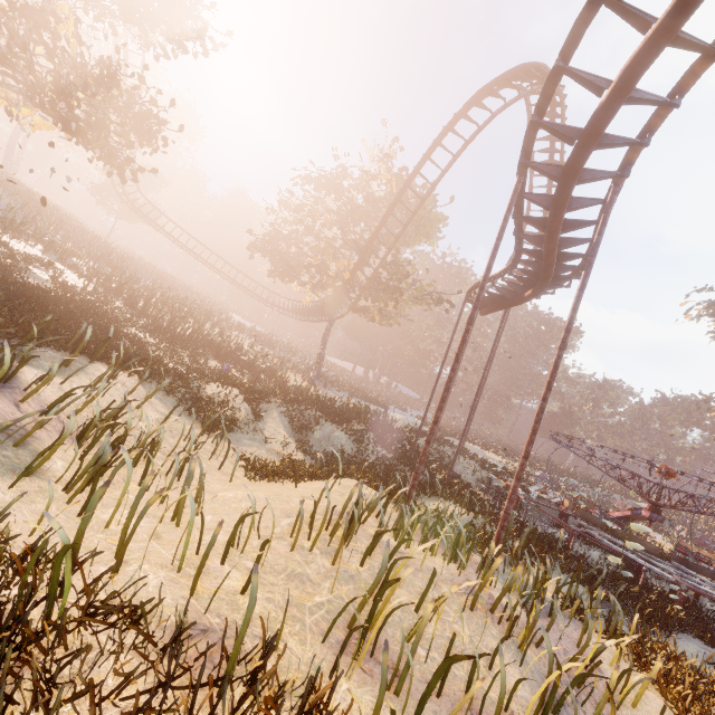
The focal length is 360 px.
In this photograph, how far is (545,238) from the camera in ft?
31.2

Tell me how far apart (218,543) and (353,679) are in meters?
2.56

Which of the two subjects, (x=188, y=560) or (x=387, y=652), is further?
(x=188, y=560)

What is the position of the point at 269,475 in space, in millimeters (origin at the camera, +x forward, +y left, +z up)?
(9758, 2394, -3217)

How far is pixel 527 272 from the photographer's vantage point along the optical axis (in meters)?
12.8

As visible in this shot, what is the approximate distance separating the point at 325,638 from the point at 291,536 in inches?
82.4

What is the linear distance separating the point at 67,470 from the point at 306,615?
405 cm

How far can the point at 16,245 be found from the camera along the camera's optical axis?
18.2m

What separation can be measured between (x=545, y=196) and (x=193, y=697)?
1071cm

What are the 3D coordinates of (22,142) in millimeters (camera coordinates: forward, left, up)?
(49906, 46709, 30022)

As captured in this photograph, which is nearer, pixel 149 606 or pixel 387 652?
pixel 387 652

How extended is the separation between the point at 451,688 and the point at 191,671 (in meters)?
3.31

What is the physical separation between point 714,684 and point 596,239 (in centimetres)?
947

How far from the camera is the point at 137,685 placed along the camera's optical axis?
9.04ft

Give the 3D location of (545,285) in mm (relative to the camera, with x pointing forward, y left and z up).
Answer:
(12141, -6393, 2447)

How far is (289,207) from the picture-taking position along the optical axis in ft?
104

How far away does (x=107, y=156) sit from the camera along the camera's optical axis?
16.1 m

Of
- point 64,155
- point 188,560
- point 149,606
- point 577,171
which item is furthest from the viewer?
point 64,155

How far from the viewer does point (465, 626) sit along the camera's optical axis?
222 inches

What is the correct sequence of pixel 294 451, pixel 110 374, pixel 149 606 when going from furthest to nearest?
pixel 294 451 → pixel 110 374 → pixel 149 606

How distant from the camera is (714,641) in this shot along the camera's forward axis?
9406mm

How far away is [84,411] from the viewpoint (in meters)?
7.67
